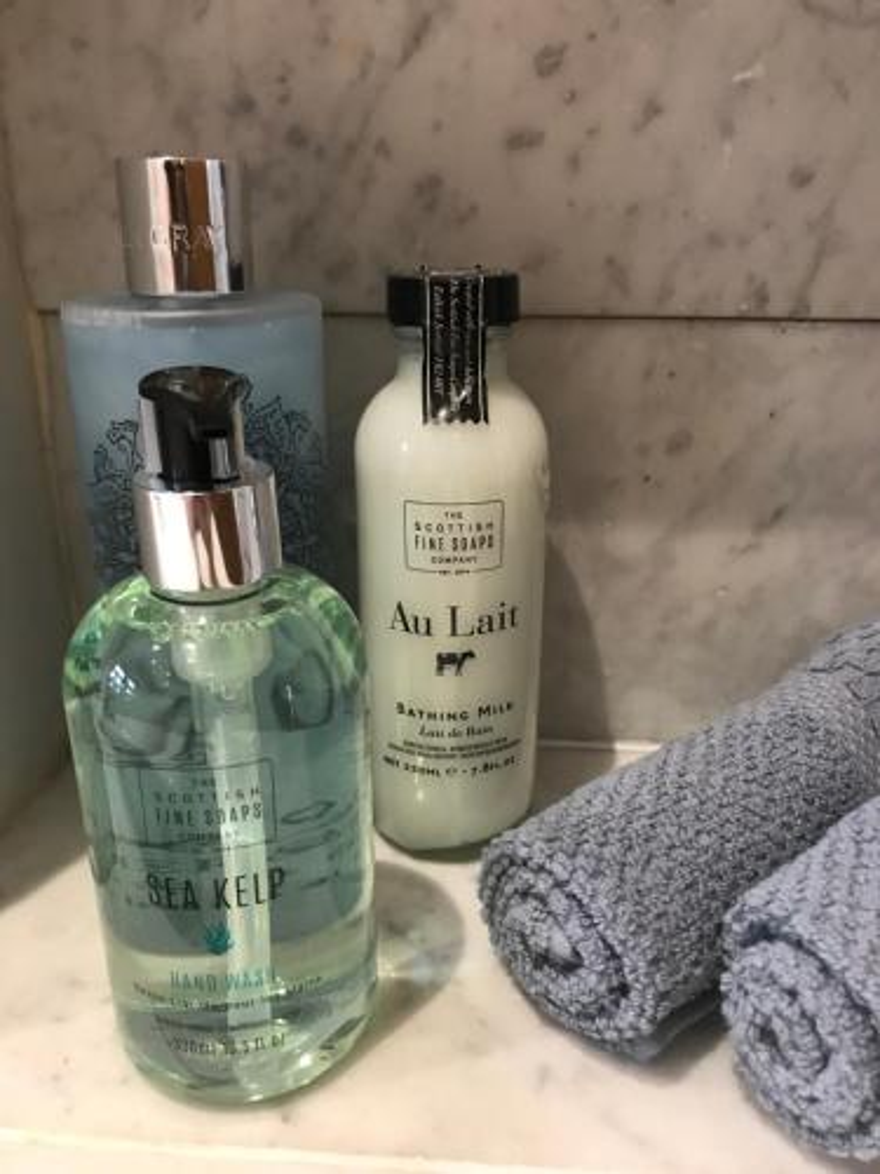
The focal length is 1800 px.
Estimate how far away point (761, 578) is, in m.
0.573
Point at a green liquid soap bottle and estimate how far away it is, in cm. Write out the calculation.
Position in the image: (226, 768)
Endpoints: (191, 367), (254, 1100)
Apparent span = sqrt((254 - 191)^2 + (1100 - 367)^2) = 736 px
True span ≈ 18.2 cm
Depth = focal length * true span / apparent span = 1800 * 18.2 / 736 = 44.5 cm
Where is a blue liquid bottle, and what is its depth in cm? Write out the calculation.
Position in the image: (207, 334)
Endpoints: (165, 156), (287, 559)
Apparent span = sqrt((287 - 165)^2 + (559 - 156)^2) = 421 px
True span ≈ 11.7 cm
Depth = focal length * true span / apparent span = 1800 * 11.7 / 421 = 50.0 cm
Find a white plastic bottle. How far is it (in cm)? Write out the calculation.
Position in the image: (451, 564)
Endpoints: (451, 273), (451, 846)
Apparent span = 846 - 273 = 573 px
True span ≈ 16.2 cm
Depth = focal length * true span / apparent span = 1800 * 16.2 / 573 = 50.9 cm
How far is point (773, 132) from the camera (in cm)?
51.5
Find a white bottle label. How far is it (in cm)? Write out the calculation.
Position in the image: (454, 656)
Endpoints: (454, 801), (458, 503)
Apparent span = sqrt((458 - 454)^2 + (801 - 503)^2) = 298 px
True span ≈ 8.6 cm
Depth = focal length * true span / apparent span = 1800 * 8.6 / 298 = 51.9 cm
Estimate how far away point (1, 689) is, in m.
0.548
